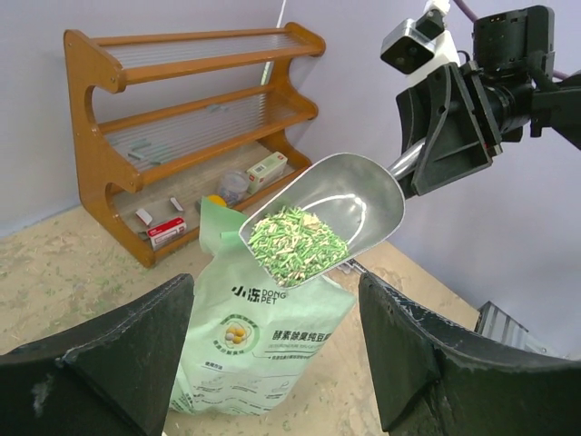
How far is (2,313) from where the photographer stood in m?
0.473

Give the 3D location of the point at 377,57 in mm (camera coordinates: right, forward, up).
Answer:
(166, 711, 331)

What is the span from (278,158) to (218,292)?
0.528m

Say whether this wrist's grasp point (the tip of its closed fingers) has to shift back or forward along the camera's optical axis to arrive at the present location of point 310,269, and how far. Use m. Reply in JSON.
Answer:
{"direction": "forward", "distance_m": 0.089}

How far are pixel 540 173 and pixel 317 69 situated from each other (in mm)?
499

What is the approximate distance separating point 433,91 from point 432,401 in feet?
1.021

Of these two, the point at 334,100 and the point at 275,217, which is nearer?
the point at 275,217

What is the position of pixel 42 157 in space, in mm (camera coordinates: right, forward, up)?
(-383, 528, 96)

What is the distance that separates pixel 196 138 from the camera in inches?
24.70

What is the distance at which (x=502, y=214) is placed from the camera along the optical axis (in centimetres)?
70.4

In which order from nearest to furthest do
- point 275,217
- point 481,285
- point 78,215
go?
point 275,217, point 78,215, point 481,285

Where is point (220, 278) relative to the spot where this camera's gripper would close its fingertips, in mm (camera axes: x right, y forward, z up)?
(-62, 184, -29)

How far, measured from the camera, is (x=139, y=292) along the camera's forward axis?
0.558 metres

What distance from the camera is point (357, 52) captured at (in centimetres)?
72.9

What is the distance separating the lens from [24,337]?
0.463 m

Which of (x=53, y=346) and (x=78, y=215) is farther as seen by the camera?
(x=78, y=215)

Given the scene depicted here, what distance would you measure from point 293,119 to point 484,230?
1.549 ft

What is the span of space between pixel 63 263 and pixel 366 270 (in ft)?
1.802

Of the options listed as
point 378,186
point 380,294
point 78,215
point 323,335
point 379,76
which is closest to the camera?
point 380,294

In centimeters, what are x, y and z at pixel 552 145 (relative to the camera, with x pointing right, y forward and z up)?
(44.8, 60.8, 13.1)

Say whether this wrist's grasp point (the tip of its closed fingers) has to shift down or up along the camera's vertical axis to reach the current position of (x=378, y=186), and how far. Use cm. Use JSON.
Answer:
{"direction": "up", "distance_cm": 5.4}

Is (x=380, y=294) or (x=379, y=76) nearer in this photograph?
(x=380, y=294)

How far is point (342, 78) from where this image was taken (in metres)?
0.771

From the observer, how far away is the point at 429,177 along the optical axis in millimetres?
302

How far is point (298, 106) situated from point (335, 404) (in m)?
0.635

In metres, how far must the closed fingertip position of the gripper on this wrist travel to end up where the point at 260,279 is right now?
0.216

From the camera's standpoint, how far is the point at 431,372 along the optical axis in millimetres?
73
